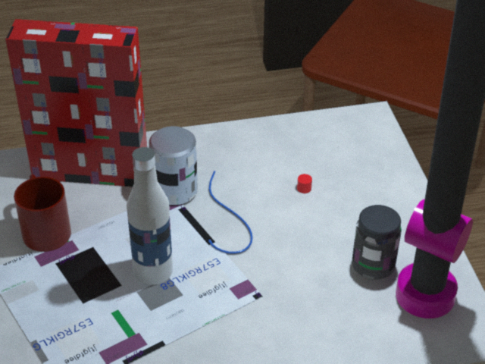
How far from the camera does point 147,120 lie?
114.16 inches

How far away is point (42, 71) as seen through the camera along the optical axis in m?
1.443

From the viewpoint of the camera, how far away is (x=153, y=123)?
9.479 feet

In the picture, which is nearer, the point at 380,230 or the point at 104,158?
the point at 380,230

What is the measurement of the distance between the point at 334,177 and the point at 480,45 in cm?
57.4

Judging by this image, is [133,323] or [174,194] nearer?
[133,323]

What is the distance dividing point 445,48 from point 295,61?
76.9 cm

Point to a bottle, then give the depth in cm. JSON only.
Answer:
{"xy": [148, 222], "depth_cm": 134.1}

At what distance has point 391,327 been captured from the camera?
54.18 inches

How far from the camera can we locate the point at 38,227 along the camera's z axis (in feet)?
4.729

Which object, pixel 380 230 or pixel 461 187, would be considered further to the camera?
pixel 380 230

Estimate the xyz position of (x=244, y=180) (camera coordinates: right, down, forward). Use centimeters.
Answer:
(0.3, -0.2, 160.0)

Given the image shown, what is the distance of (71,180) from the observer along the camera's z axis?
1.591 metres

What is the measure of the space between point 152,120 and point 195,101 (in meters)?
0.156

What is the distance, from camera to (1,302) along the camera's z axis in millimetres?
1405

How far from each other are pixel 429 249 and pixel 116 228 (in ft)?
1.633

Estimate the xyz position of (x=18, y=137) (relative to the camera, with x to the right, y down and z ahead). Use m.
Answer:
(-0.660, -0.131, 2.836)

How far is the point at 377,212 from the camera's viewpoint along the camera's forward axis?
4.603 feet

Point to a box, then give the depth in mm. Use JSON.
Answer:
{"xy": [79, 99], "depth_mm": 1472}
